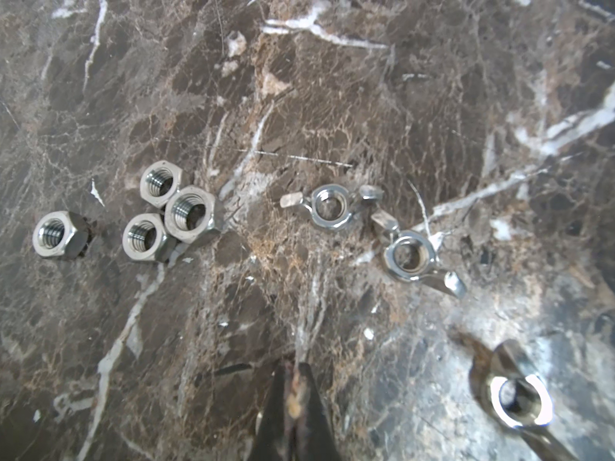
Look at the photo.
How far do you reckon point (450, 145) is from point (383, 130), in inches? I'd say 1.2 in.
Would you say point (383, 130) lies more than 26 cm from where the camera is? No.
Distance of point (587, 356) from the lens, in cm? 10.1 cm from the camera.
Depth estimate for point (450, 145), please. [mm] I'd estimate 122 mm.
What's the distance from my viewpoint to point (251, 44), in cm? Somewhere near 14.5 cm.
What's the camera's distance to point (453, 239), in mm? Estimated at 113 mm.
